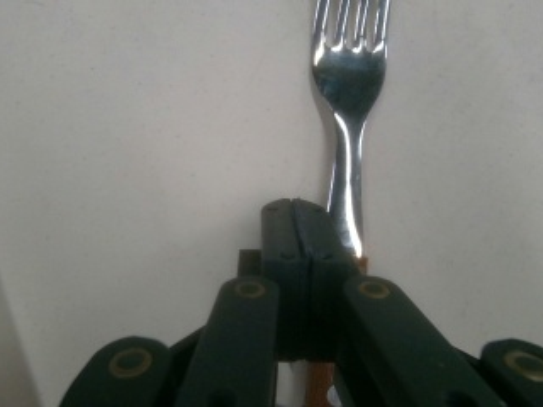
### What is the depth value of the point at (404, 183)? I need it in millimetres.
115 millimetres.

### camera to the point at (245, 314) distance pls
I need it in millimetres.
63 millimetres.

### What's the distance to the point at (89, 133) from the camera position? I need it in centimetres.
10.7 centimetres.

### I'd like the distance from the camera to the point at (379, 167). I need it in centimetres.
11.5 centimetres.

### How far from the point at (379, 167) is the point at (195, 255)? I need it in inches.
2.4 inches.

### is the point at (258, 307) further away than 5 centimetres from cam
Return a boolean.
True

